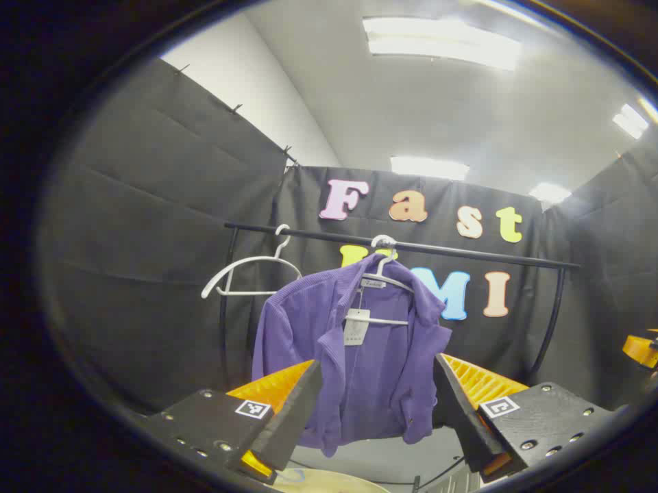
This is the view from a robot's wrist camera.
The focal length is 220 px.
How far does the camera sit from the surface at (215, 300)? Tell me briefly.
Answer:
Approximately 1.01 meters.
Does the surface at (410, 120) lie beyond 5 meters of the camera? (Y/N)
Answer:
N
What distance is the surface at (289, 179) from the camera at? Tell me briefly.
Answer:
Close to 1.56 meters.
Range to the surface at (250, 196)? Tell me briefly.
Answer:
The surface at (250, 196) sits about 1.31 meters away.
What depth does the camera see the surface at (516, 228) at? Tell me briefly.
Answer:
About 1.10 meters.
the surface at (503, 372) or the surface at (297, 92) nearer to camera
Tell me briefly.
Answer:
That's the surface at (503, 372).
